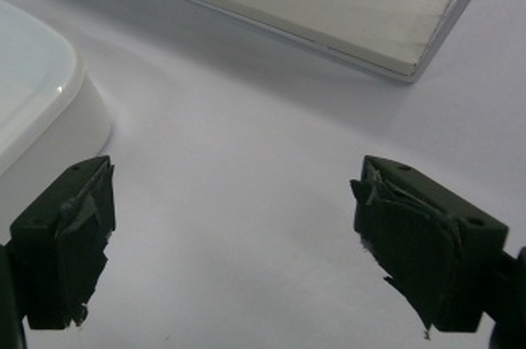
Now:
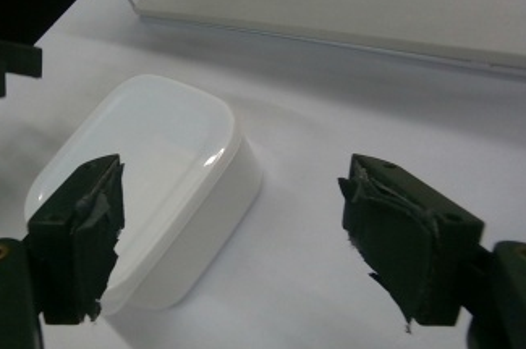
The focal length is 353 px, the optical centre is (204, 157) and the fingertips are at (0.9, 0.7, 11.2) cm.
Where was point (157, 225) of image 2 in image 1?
out of view
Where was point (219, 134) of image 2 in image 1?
[59, 73]
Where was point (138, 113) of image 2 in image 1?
out of view
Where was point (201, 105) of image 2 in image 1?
[44, 38]
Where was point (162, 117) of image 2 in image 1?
out of view
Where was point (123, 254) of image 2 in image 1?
out of view
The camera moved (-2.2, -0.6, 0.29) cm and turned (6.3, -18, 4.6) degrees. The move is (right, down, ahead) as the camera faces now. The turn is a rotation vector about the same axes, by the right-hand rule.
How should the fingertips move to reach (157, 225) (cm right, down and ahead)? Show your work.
Same point in image 1: out of view, so can't triangulate
Depth by eye ~ 15.9 cm
Right of the camera = (x - centre x) * depth / focal length = (157 - 204) * 15.9 / 353 = -2.1 cm
Down from the camera = (y - centre y) * depth / focal length = (225 - 157) * 15.9 / 353 = 3.1 cm
Offset = (right, down, depth) - fingertips = (-2.1, 3.1, 15.9) - (0.9, 0.7, 11.2) = (-3.0, 2.4, 4.7) cm
Is that point where the fingertips would close? no
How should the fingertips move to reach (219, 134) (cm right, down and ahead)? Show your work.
Same point in image 1: (59, 73)
Lens distortion: small
With the camera's turn undone = (59, 73) rotated by (-6.3, 18, -4.6) degrees = (175, 125)
Parallax in x = 175 - 219 = -44 px
Pixels from centre = 175 - 204 = -29 px
Depth = (focal length * move right - pixels from centre * move ahead) / parallax = (353 * (-2.2) - (-29) * 0.29) / (-44) = (-776.6 - (-8.41)) / (-44) = -768.19 / (-44) = 17.5 cm
Right of the camera = (x - centre x) * depth / focal length = (219 - 204) * 17.5 / 353 = 0.7 cm
Down from the camera = (y - centre y) * depth / focal length = (134 - 157) * 17.5 / 353 = -1.1 cm
Offset = (right, down, depth) - fingertips = (0.7, -1.1, 17.5) - (0.9, 0.7, 11.2) = (-0.2, -1.8, 6.3) cm
Is that point where the fingertips would close? no
